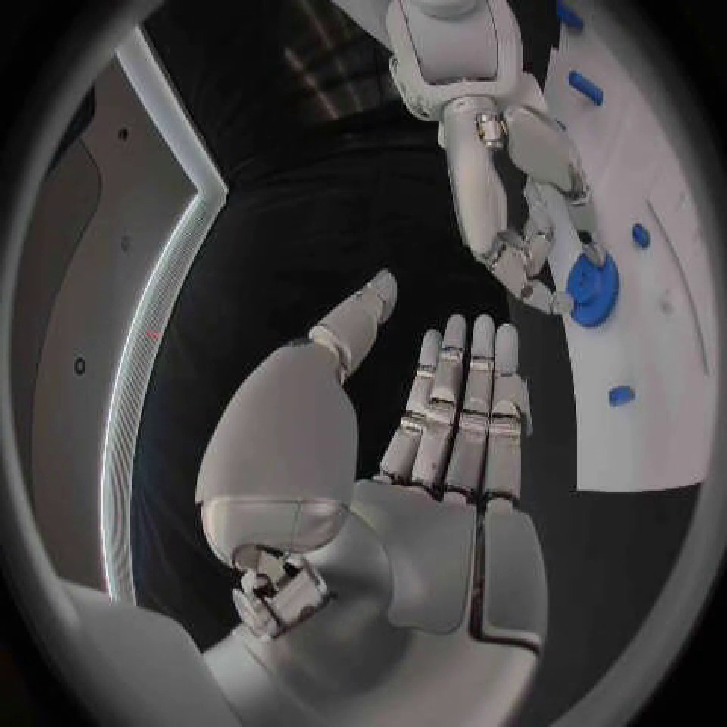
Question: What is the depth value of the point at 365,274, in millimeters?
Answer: 729 millimeters

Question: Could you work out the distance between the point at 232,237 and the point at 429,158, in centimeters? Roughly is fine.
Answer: 120 centimeters

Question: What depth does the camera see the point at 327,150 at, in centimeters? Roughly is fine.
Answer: 105 centimeters

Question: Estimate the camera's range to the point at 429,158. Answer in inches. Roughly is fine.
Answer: 35 inches

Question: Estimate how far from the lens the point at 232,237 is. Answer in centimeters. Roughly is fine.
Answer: 100 centimeters

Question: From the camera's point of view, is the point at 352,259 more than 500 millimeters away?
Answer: yes

